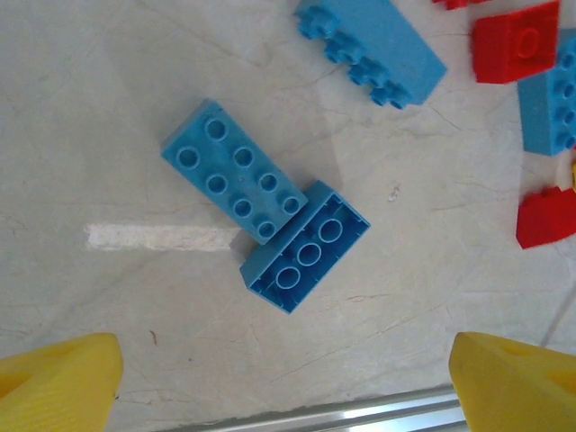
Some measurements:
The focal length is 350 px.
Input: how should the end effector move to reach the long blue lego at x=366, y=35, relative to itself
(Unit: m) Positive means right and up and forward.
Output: 0.032, 0.076, 0.086
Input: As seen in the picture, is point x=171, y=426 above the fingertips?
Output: no
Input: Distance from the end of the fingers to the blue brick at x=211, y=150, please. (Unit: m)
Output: 0.089
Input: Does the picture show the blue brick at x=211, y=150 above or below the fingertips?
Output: above
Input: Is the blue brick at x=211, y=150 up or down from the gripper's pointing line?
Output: up
